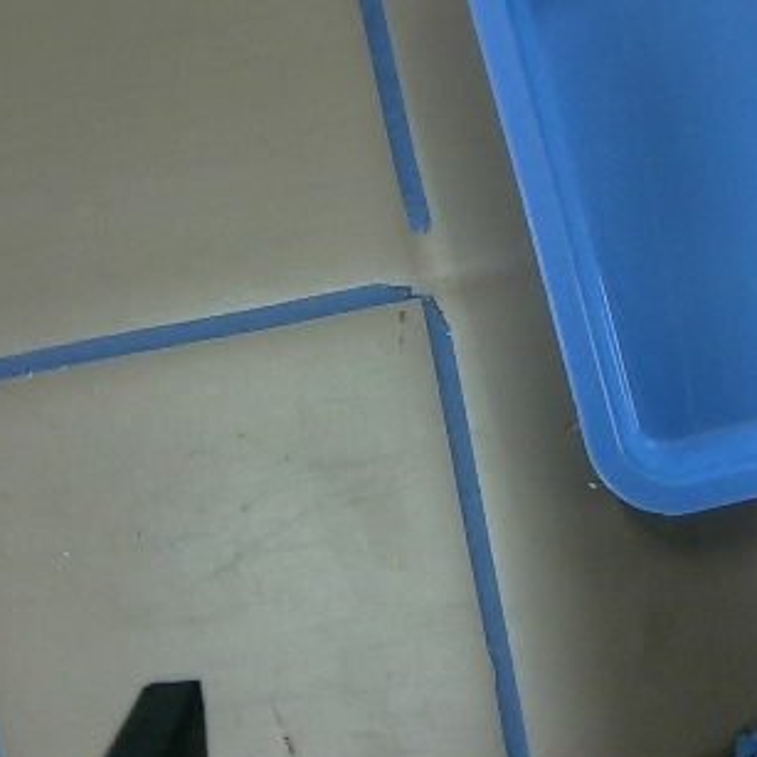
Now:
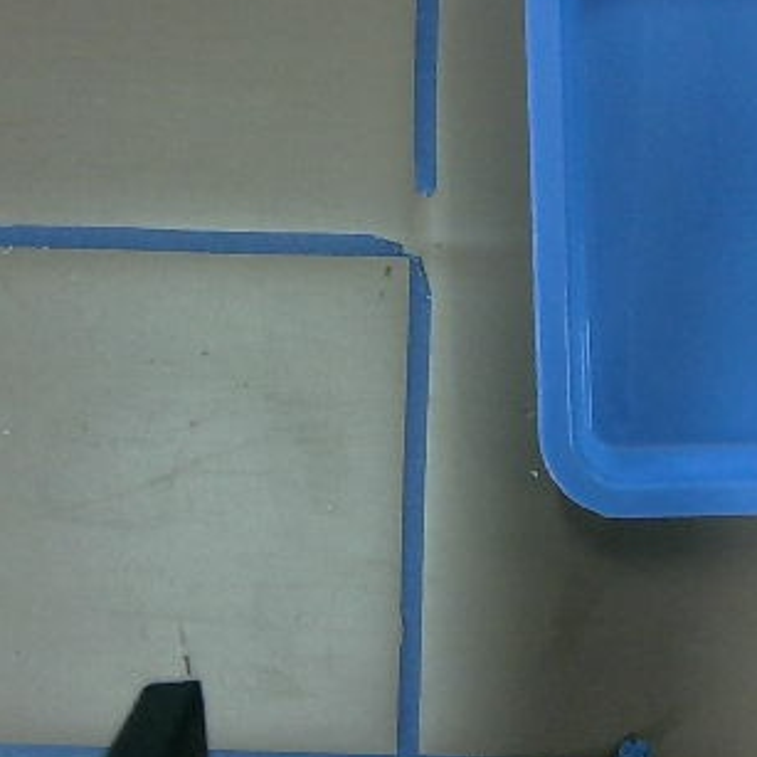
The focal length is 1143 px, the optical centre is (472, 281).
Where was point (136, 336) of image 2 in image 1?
[169, 434]
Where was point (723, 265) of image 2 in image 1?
[734, 234]
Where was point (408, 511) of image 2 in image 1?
[473, 549]
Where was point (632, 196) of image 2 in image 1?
[626, 186]
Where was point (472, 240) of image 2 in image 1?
[476, 266]
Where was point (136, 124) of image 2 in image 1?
[123, 226]
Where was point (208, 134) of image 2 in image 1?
[194, 220]
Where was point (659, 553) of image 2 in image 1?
[735, 538]
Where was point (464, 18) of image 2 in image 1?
[419, 48]
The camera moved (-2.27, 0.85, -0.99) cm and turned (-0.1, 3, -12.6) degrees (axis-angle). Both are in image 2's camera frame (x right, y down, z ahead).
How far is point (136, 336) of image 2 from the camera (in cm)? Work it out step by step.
Match in image 1: (169, 434)
Lens distortion: small
With the camera's turn undone = (169, 434) rotated by (0.1, -3, 12.6) degrees = (78, 357)
Disparity in x = 78 - 136 = -58 px
Pixels from centre = 78 - 472 = -394 px
Depth = (focal length * move right - pixels from centre * move ahead) / disparity = (1143 * (-2.27) - (-394) * (-0.99)) / (-58) = (-2594.61 - 390.06) / (-58) = -2984.67 / (-58) = 51.5 cm
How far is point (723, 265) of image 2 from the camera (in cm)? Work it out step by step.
Match in image 1: (734, 234)
Lens distortion: small
With the camera's turn undone = (734, 234) rotated by (0.1, -3, 12.6) degrees = (676, 284)
Disparity in x = 676 - 723 = -47 px
Pixels from centre = 676 - 472 = 204 px
Depth = (focal length * move right - pixels from centre * move ahead) / disparity = (1143 * (-2.27) - 204 * (-0.99)) / (-47) = (-2594.61 - (-201.96)) / (-47) = -2392.65 / (-47) = 50.9 cm
